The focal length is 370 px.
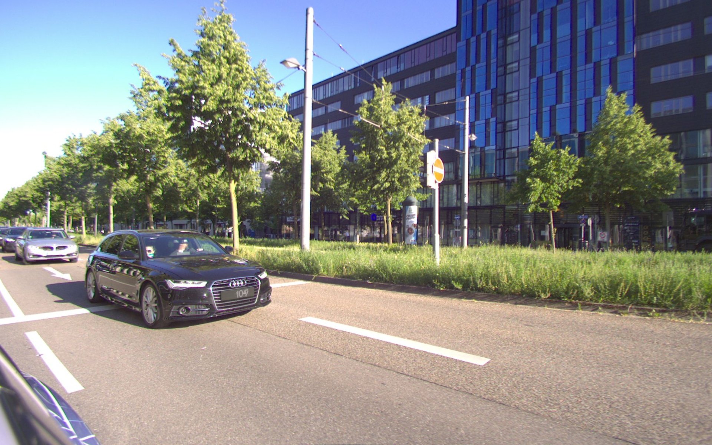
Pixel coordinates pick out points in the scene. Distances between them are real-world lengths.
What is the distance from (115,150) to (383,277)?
20761mm

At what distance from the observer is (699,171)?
35.3 meters

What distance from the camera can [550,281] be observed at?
23.5 ft

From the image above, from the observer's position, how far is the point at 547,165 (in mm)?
16476

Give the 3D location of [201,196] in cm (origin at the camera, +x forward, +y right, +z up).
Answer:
(4517, -1812, 294)

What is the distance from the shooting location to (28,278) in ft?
37.4

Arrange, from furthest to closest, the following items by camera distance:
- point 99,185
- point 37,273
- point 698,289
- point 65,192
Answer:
point 65,192
point 99,185
point 37,273
point 698,289

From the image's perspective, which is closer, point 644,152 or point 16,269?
point 16,269

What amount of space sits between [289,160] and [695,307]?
2610 centimetres

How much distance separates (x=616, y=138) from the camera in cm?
2524

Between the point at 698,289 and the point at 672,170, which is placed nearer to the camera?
the point at 698,289

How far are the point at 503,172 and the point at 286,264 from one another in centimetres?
3884

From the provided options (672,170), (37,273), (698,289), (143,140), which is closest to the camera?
(698,289)

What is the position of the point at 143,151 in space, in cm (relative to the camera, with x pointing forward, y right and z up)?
(2163, -1209, 393)

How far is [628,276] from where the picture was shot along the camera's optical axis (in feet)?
22.2

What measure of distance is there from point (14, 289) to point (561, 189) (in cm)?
2018

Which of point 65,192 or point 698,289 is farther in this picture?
point 65,192

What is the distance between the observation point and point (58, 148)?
35603 millimetres

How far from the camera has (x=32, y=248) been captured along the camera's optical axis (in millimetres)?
15164

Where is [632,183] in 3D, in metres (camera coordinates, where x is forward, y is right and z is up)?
(23.50, 17.93, 2.37)

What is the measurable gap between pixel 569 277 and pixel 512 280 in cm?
99

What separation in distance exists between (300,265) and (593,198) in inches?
940

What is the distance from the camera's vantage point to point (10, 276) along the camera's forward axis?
465 inches
